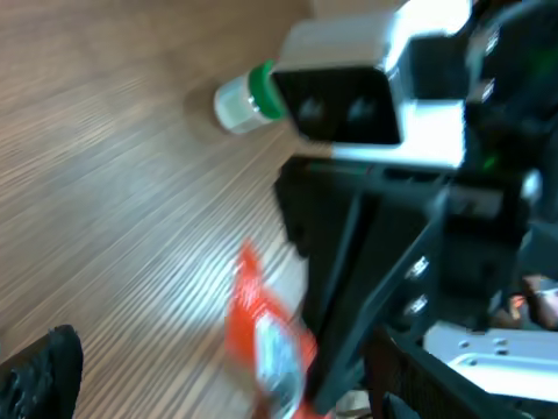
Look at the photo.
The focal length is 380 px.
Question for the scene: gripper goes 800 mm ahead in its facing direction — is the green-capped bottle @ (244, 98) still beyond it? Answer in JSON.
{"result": false}
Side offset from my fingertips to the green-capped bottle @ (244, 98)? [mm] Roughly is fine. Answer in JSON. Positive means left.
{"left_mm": -22}
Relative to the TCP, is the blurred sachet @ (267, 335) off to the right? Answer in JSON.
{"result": true}
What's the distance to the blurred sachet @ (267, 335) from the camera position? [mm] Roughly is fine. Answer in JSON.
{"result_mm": 101}
